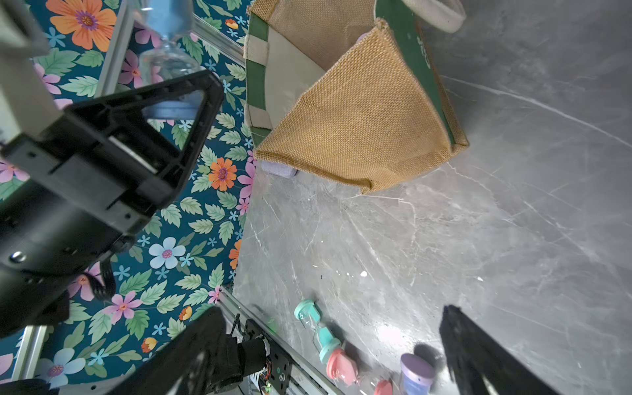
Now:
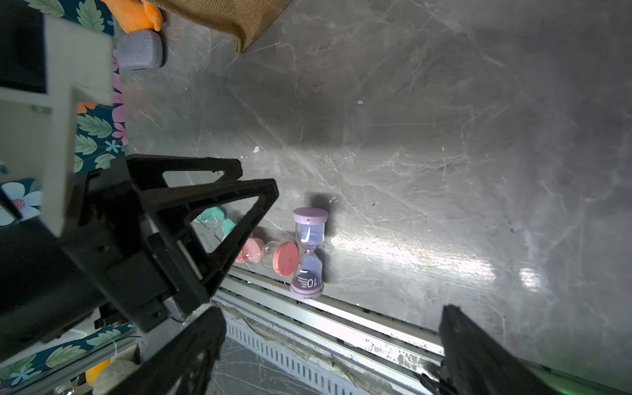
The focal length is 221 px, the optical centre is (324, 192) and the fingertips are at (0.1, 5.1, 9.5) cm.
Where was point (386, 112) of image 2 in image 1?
[509, 300]
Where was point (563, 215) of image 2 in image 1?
out of view
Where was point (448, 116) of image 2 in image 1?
[585, 334]
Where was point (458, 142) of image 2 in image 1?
[598, 366]
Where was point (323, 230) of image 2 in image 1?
[428, 390]
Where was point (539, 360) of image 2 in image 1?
out of view
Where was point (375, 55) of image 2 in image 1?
[500, 246]
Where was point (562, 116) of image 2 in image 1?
out of view
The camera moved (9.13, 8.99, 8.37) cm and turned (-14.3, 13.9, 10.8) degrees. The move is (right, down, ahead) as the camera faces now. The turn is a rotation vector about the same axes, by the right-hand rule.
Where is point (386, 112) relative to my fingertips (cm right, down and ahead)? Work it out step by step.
In image 1: (509, 300)
Lens distortion: small, but non-square pixels can throw off triangulation
Depth by eye ≈ 23.9 cm
Right of the camera ≈ 6.6 cm
Down from the camera ≈ -8.1 cm
From the fingertips = (right, down, depth) - fingertips = (6.6, -8.1, 23.9) - (0.1, 5.1, 9.5) = (6.5, -13.2, 14.4) cm
Is that point where the fingertips would close? no
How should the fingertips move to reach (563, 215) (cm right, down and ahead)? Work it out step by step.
In image 1: out of view, so can't triangulate
Depth by eye ≈ 17.6 cm
Right of the camera = (x - centre x) · depth / focal length = (563 - 324) · 17.6 / 221 = 19.0 cm
Down from the camera = (y - centre y) · depth / focal length = (215 - 192) · 17.6 / 221 = 1.8 cm
From the fingertips = (right, down, depth) - fingertips = (19.0, 1.8, 17.6) - (0.1, 5.1, 9.5) = (18.9, -3.3, 8.1) cm
Is that point where the fingertips would close? no
